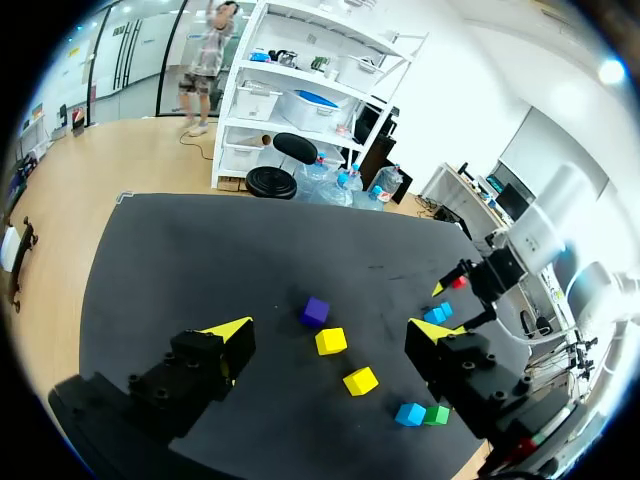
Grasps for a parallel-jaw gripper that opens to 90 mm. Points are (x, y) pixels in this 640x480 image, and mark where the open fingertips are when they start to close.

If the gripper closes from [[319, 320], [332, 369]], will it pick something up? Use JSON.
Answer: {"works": false, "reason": "blocked"}

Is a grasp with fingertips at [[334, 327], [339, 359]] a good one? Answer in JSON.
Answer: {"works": true}

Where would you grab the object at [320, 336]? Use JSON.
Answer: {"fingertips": [[304, 337], [348, 354]]}

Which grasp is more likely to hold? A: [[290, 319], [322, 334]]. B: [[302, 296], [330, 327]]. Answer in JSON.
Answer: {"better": "B", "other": "blocked"}

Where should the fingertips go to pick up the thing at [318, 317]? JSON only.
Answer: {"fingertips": [[295, 307], [328, 323]]}

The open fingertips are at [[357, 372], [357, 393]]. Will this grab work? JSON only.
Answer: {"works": false, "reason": "too_narrow"}

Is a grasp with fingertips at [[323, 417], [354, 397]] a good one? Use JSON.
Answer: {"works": false, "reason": "finger_hits_object"}

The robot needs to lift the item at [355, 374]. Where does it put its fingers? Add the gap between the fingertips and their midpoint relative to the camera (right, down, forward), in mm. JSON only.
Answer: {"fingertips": [[357, 361], [357, 404]], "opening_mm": 64, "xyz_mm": [38, 190, 242]}

